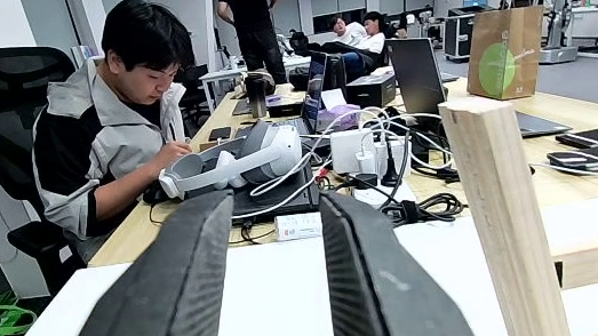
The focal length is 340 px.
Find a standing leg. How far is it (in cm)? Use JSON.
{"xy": [515, 261], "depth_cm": 18.1}
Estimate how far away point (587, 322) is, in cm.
31.0
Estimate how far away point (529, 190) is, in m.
0.168
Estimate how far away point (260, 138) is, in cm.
65.3
